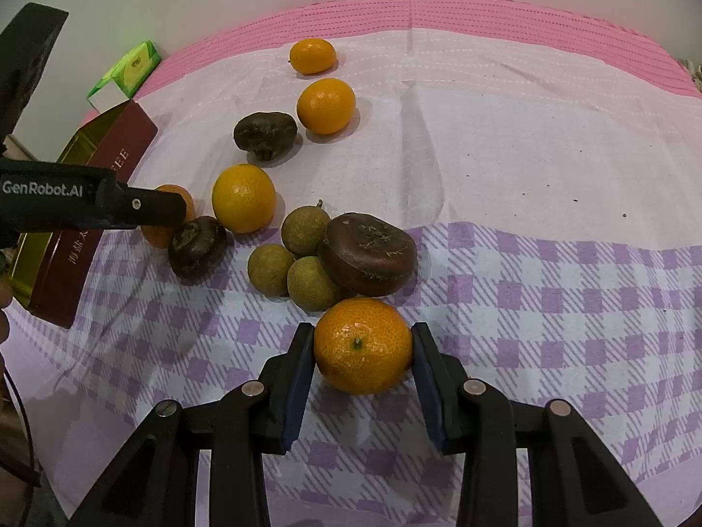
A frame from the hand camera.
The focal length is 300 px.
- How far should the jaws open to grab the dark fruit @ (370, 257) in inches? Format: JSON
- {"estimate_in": 1.5}
